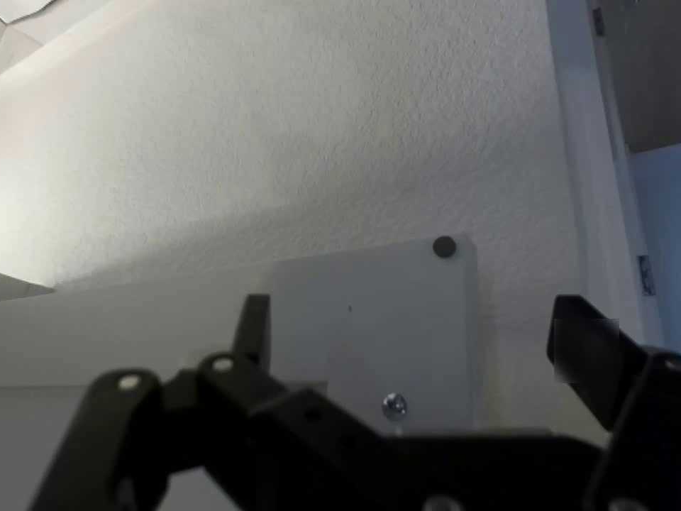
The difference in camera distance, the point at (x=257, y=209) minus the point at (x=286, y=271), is 4.6 in.
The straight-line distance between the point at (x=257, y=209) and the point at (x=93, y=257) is 7.0 in.
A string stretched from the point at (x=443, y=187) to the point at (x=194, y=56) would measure 11.7 in.
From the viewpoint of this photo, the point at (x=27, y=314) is 12.3 in away.
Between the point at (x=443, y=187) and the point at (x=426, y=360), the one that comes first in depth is the point at (x=426, y=360).
